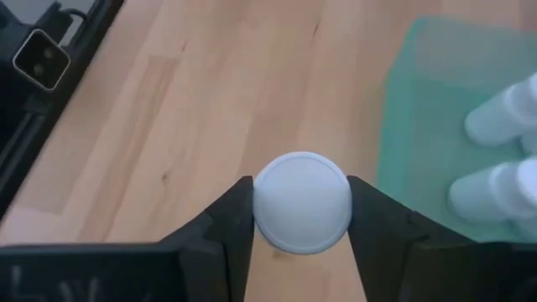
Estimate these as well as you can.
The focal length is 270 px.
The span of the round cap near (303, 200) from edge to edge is 3.3 centimeters.
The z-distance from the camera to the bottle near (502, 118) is 23.4 centimeters.
